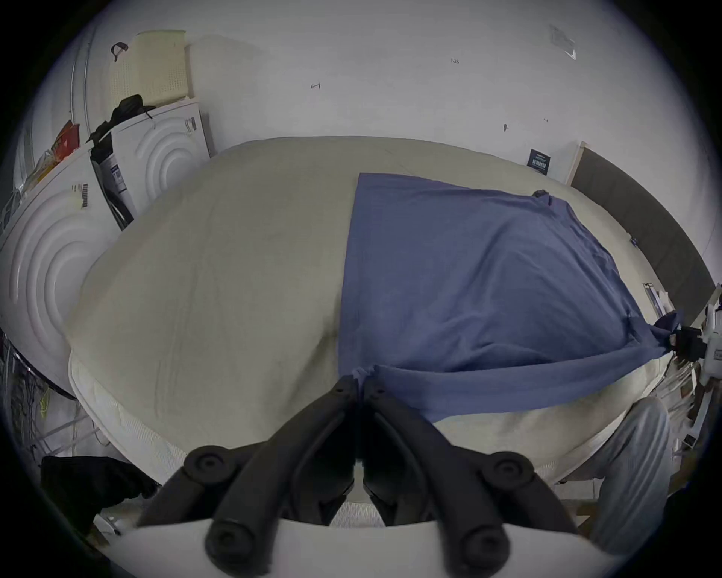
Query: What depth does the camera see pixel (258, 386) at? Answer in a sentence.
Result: The distance from the camera to pixel (258, 386) is 156 mm.
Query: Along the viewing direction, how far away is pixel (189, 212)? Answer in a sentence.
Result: From the lens, pixel (189, 212) is about 339 mm away.
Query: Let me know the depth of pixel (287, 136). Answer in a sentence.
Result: Pixel (287, 136) appears at a camera distance of 860 mm.
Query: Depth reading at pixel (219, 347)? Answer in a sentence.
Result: Measured from the camera, pixel (219, 347) is 174 mm away.
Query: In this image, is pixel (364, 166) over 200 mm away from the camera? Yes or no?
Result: yes
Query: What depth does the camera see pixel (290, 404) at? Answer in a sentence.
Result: Pixel (290, 404) lies at roughly 149 mm from the camera.
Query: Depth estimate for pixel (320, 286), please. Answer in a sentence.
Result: The camera sees pixel (320, 286) at a depth of 223 mm.
